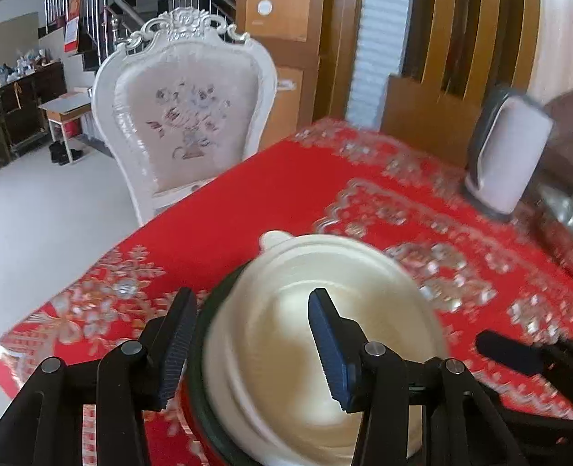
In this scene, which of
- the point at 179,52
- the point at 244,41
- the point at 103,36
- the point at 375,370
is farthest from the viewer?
the point at 103,36

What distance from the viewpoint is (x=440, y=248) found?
1.176 feet

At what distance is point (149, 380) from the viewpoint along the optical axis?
6.3 cm

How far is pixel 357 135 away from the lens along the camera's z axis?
2.072ft

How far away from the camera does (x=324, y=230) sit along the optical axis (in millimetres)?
354

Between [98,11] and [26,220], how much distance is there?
5.688ft

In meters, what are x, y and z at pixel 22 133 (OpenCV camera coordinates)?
(-2.545, -0.987, 1.724)

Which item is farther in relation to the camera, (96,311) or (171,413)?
(96,311)

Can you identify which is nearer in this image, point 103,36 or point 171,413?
point 171,413

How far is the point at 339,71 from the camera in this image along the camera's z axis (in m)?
0.954

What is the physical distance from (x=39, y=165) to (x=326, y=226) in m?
2.616

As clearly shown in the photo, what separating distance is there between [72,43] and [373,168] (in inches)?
110.42

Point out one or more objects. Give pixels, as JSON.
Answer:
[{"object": "cream bowl", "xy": [291, 365]}]

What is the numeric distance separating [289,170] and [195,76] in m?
0.382

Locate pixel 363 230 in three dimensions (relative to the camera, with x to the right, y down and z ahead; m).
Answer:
(0.102, -0.003, 0.364)

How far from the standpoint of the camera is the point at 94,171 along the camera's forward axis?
1706 millimetres

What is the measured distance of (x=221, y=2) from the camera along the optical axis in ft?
7.456

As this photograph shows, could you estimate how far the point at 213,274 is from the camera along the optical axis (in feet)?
0.916
